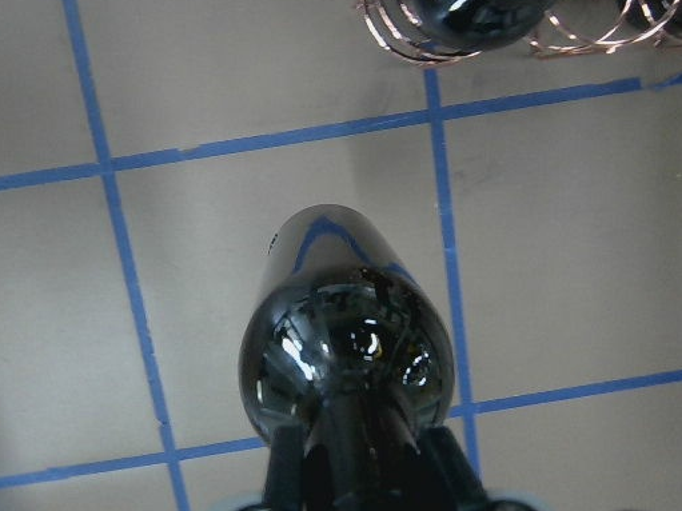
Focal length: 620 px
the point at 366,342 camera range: 17.9 cm
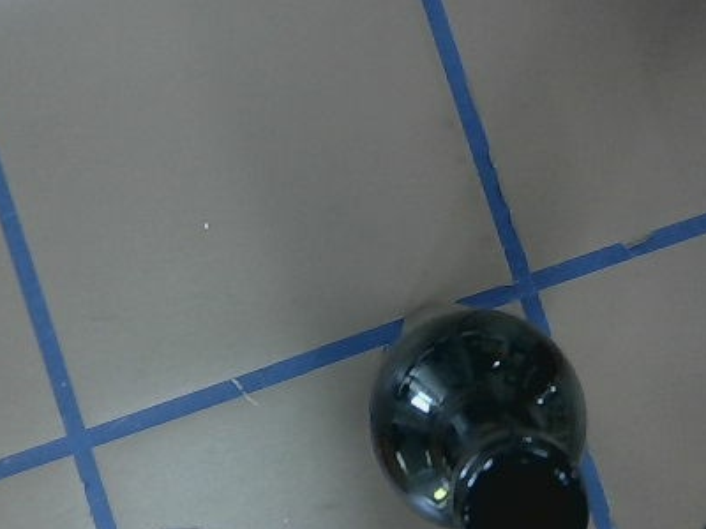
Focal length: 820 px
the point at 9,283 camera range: 43.0 cm
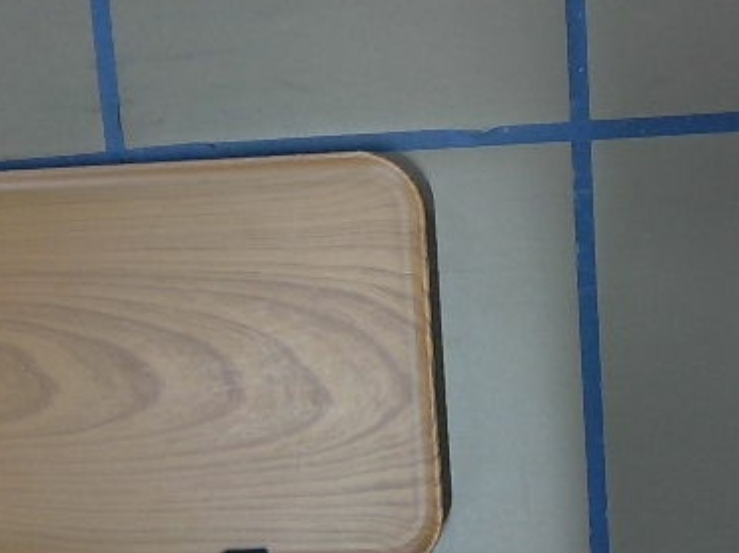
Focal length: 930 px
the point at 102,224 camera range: 51.1 cm
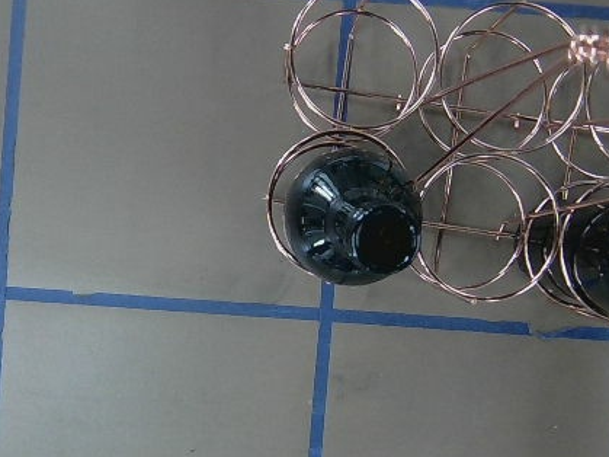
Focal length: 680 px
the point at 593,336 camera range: 51.5 cm
